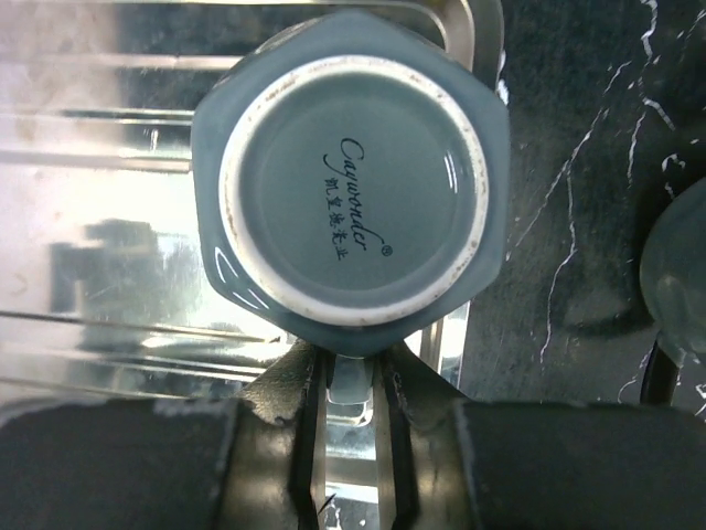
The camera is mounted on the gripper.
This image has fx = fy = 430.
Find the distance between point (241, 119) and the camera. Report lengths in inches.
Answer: About 2.7 inches.
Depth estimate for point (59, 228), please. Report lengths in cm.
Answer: Somewhere near 21.6 centimeters.
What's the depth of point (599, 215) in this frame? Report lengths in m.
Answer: Roughly 0.183 meters from the viewpoint.
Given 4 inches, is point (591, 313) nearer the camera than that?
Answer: nope
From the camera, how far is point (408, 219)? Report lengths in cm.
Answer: It's about 7.6 centimeters away.
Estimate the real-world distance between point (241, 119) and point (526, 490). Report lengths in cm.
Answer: About 6.4 centimeters apart.
